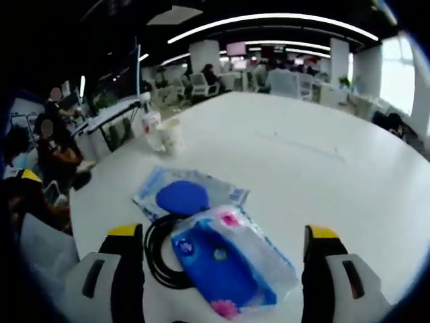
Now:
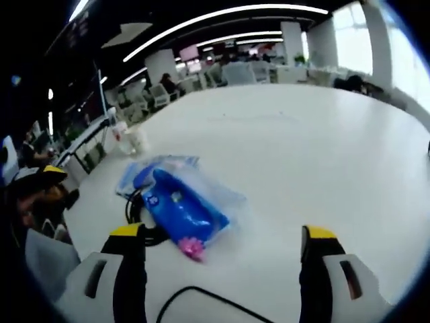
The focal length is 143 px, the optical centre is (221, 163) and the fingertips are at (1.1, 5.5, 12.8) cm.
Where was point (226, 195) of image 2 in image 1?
[282, 271]
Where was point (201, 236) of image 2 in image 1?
[238, 301]
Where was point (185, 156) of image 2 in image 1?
[230, 184]
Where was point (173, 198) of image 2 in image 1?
[214, 256]
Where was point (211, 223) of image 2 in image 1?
[253, 292]
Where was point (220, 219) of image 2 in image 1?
[267, 293]
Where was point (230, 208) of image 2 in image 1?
[283, 286]
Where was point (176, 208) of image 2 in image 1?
[216, 267]
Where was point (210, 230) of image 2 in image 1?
[250, 297]
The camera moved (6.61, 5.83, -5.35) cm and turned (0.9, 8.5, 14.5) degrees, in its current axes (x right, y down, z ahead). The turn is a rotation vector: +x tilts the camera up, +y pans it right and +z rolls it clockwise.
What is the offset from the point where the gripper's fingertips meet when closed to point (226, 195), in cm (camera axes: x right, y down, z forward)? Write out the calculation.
Match in image 1: (282, 271)
Lens distortion: too large to triangulate
Depth by eye ≈ 17.1 cm
Right of the camera = (x - centre x) * depth / focal length = (226 - 221) * 17.1 / 143 = 0.6 cm
Down from the camera = (y - centre y) * depth / focal length = (195 - 163) * 17.1 / 143 = 3.8 cm
From the fingertips = (right, down, depth) - fingertips = (0.6, 3.8, 17.1) - (1.1, 5.5, 12.8) = (-0.5, -1.7, 4.3) cm
Would the fingertips close on that exact spot? no
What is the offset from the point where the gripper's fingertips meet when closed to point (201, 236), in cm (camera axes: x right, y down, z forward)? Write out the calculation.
Match in image 1: (238, 301)
Lens distortion: too large to triangulate
Depth by eye ≈ 15.8 cm
Right of the camera ≈ -2.5 cm
Down from the camera ≈ 8.9 cm
From the fingertips = (right, down, depth) - fingertips = (-2.5, 8.9, 15.8) - (1.1, 5.5, 12.8) = (-3.6, 3.4, 3.0) cm
Would the fingertips close on that exact spot? no
